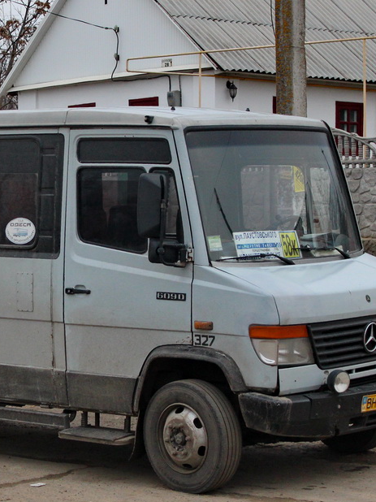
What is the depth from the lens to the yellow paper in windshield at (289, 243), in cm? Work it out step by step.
Edge pixels: (287, 231), (292, 258)
Real size parallel to the image plane ~ 19.1 cm
Size in pixels = sqrt((292 - 287)**2 + (258 - 231)**2) = 27 px
Focal length ~ 1090 px
Distance from the camera = focal length * real size / size in pixels = 1090 * 19.1 / 27 = 771.1 cm
